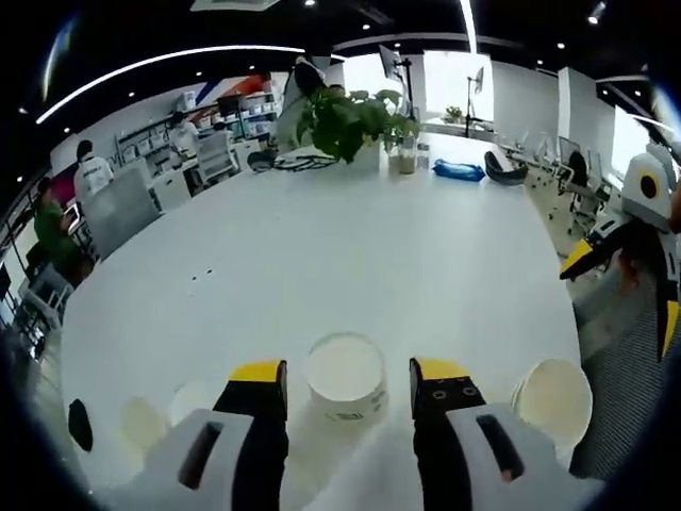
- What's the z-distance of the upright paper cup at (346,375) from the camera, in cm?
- roughly 13 cm
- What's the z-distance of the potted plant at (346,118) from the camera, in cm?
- roughly 53 cm
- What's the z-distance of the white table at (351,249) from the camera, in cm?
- roughly 38 cm
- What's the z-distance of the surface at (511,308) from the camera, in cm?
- roughly 24 cm
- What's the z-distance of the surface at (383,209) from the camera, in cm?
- roughly 48 cm
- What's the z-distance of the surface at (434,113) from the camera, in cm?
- roughly 419 cm
